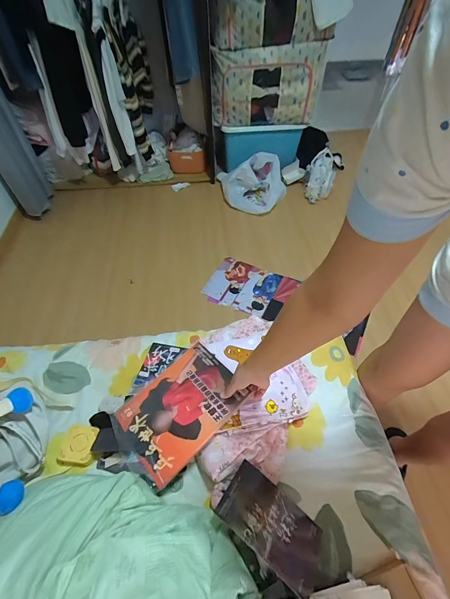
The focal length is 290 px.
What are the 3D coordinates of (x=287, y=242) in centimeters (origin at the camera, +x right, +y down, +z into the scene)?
(38.0, -34.9, 179.1)

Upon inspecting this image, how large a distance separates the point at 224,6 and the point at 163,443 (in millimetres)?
1582

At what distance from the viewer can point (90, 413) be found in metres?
0.760

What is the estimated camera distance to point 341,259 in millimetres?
354

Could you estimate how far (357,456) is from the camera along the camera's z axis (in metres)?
0.692

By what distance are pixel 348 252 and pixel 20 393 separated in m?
0.730

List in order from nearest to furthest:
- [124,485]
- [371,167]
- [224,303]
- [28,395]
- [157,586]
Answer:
[371,167] < [157,586] < [124,485] < [28,395] < [224,303]

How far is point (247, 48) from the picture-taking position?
1.311 meters

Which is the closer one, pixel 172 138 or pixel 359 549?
pixel 359 549

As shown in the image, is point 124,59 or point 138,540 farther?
point 124,59

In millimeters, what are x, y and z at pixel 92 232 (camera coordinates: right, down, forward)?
(-736, -375, 1627)

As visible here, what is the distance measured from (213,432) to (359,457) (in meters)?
0.354

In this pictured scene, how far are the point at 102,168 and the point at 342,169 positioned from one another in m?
1.611

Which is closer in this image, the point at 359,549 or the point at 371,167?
the point at 371,167

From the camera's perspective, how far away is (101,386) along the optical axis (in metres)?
0.796

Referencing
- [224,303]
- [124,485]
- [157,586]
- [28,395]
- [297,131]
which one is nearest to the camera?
[157,586]

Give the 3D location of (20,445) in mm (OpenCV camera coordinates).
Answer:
(-459, 328, 656)

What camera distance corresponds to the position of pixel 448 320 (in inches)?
20.95

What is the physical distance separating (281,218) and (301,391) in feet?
4.067

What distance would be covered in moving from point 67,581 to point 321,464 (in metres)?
0.525

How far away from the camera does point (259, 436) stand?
0.688 m

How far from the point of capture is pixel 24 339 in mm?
1573

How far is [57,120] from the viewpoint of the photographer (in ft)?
5.656
